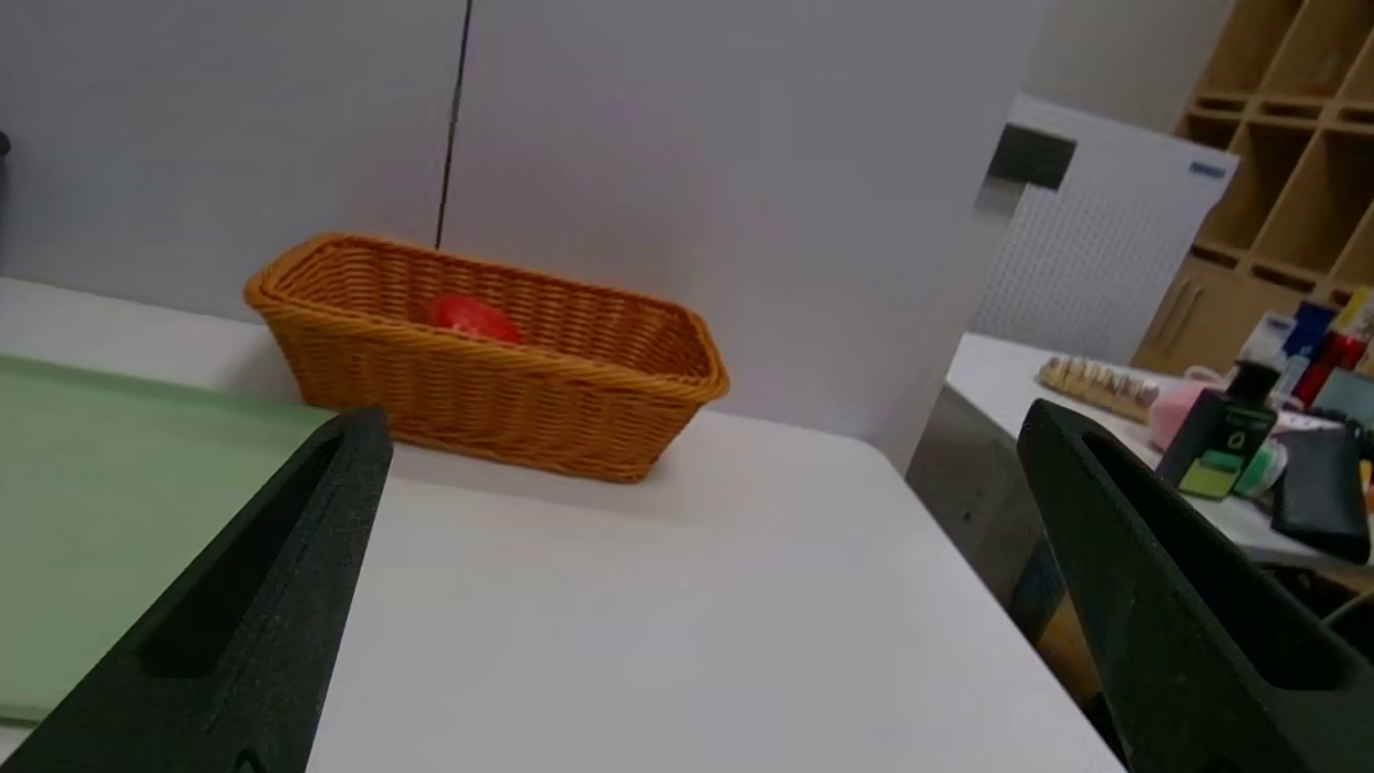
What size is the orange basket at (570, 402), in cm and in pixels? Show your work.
Actual size: about 25.5 cm
Opposite edges: (256, 311), (700, 406)
Apparent size = sqrt((700 - 256)^2 + (406 - 311)^2) = 454 px
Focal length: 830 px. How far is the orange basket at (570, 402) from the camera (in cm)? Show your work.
Distance = focal length * actual size / apparent size = 830 * 25.5 / 454 = 46.6 cm
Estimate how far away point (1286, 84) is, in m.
2.169
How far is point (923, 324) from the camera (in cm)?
68.5
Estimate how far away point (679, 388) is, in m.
0.483
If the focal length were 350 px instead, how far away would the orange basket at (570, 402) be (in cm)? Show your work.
Distance = focal length * actual size / apparent size = 350 * 25.5 / 454 = 19.7 cm
